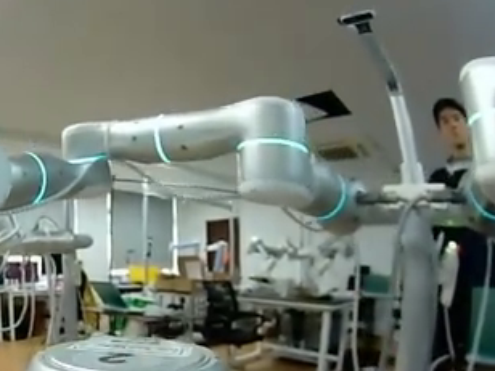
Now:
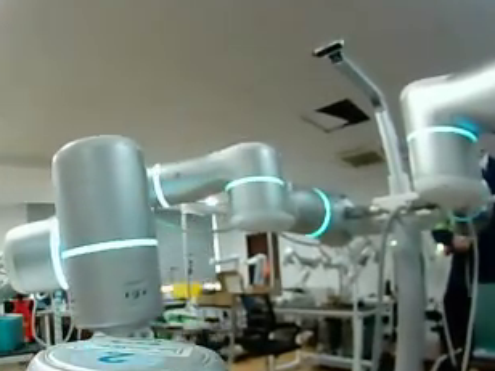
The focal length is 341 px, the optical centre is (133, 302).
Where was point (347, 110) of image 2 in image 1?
[330, 101]
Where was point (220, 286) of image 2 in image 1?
[179, 272]
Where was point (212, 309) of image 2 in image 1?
[170, 294]
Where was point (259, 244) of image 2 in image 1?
[221, 231]
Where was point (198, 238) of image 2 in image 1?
[158, 220]
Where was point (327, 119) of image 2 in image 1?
[306, 109]
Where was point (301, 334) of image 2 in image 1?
[262, 325]
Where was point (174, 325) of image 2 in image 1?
[134, 310]
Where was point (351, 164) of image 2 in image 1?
[323, 157]
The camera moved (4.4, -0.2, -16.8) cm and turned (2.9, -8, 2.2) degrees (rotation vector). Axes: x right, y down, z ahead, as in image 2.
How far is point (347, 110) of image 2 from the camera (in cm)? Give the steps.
Match in image 1: (330, 101)
Lens distortion: too large to triangulate
Depth: about 234.7 cm
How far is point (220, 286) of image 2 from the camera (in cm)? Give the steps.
Match in image 1: (179, 272)
Lens distortion: small
Corrected for the turn = (179, 272) rotated by (-2.9, 8, -2.2) degrees = (228, 286)
Parallax in x = 228 - 220 = 8 px, too small to triangulate
Depth: about 449.0 cm
